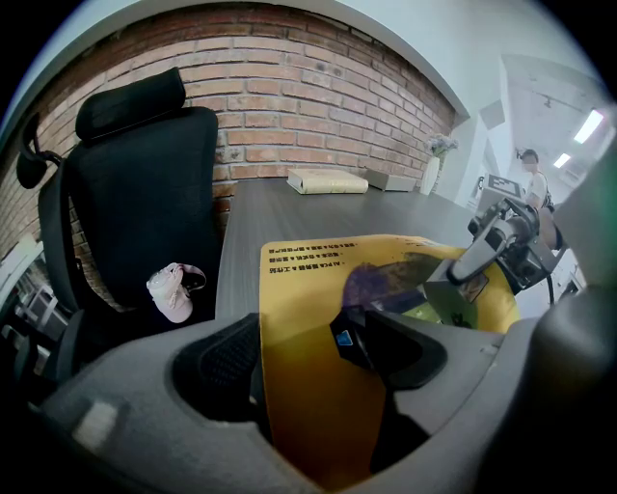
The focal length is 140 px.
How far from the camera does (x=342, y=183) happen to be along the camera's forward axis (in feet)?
1.312

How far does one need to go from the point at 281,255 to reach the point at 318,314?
0.083 m

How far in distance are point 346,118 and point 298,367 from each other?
2.393 feet

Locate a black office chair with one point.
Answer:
[145,192]

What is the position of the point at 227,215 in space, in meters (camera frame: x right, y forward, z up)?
(-0.332, 0.526, 0.110)

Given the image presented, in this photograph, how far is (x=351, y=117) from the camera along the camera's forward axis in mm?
478

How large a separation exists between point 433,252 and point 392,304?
157mm

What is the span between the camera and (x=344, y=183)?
0.402m

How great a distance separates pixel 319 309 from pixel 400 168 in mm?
936

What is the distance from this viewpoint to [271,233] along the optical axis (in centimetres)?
21.2

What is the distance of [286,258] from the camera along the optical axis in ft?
0.547

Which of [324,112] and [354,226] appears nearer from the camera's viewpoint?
[354,226]

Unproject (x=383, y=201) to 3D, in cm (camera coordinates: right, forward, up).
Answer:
(22.3, 41.2, 13.0)

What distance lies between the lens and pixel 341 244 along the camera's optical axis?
7.84 inches

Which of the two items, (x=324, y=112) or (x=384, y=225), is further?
(x=324, y=112)

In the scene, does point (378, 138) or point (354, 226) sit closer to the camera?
point (354, 226)

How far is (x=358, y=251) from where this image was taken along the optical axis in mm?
189

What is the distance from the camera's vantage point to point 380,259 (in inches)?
7.09
